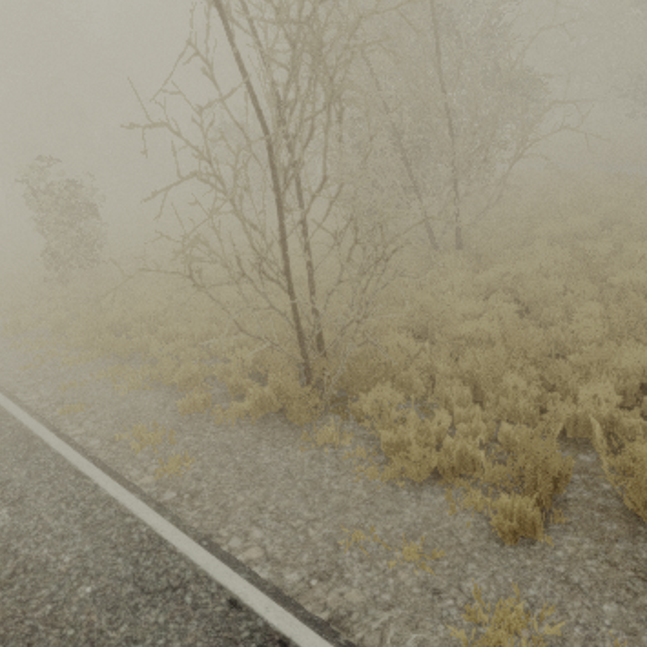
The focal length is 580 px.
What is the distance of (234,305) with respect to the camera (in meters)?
12.9

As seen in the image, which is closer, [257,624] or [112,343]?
[257,624]

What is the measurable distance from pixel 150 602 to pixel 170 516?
4.05 ft

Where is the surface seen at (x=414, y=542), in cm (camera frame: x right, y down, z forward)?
(79, 195, 546)

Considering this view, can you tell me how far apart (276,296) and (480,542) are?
854cm

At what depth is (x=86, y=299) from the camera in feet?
50.5

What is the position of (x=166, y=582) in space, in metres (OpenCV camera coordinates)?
(-1.38, 2.23, 5.05)

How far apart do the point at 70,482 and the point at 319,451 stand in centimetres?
297

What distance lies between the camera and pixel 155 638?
176 inches

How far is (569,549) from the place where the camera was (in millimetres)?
5197

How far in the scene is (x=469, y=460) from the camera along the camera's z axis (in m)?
6.22

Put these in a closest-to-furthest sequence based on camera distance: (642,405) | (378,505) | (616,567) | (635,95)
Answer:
(616,567) → (378,505) → (642,405) → (635,95)

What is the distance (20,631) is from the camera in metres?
4.63

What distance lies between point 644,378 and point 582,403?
1399 millimetres

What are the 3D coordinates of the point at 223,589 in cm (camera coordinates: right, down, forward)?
(-87, 221, 493)

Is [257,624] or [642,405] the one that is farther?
[642,405]

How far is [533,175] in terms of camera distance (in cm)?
2052

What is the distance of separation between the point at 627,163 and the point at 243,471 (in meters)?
22.6

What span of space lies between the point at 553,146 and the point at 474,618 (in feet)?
91.5

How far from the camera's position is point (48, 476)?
6.86 metres

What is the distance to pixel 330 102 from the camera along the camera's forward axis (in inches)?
251

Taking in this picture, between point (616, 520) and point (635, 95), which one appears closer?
point (616, 520)

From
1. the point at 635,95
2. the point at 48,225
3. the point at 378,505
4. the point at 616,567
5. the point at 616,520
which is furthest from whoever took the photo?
the point at 635,95
